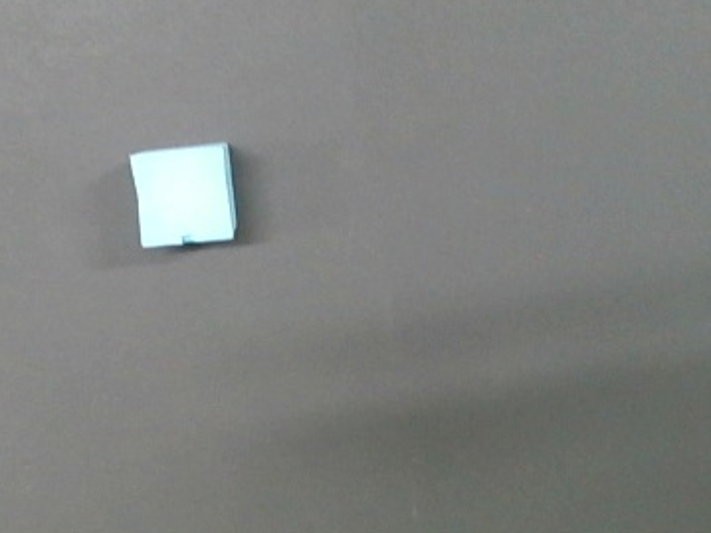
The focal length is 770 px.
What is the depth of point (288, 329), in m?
0.571
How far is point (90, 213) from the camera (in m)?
0.553
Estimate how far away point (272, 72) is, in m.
0.527
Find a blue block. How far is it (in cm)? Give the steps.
Location: (187, 207)
Opposite edges: (179, 149), (189, 242)
Apparent size = √((189 - 179)² + (242 - 149)²) = 94 px
Physical size ≈ 5.9 cm
Depth = focal length · physical size / apparent size = 770 · 5.9 / 94 = 48.3 cm
